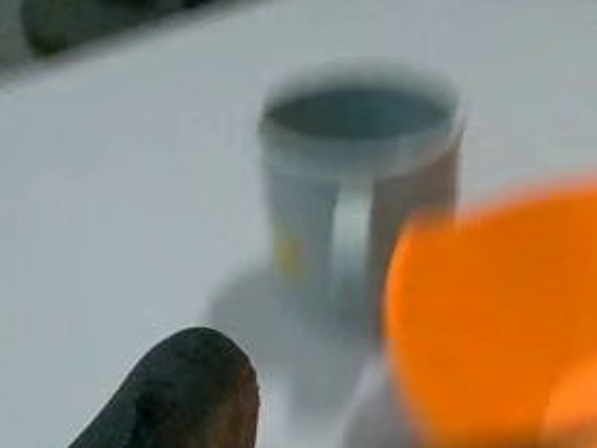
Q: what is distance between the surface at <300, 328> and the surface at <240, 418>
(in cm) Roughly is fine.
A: around 24 cm
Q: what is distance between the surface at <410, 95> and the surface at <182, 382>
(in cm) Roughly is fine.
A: around 28 cm
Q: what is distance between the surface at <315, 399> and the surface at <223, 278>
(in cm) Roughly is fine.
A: around 8 cm
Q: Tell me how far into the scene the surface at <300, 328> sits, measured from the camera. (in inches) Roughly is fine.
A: around 13 in
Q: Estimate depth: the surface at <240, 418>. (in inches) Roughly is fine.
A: around 4 in
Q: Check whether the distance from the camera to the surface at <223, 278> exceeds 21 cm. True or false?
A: true
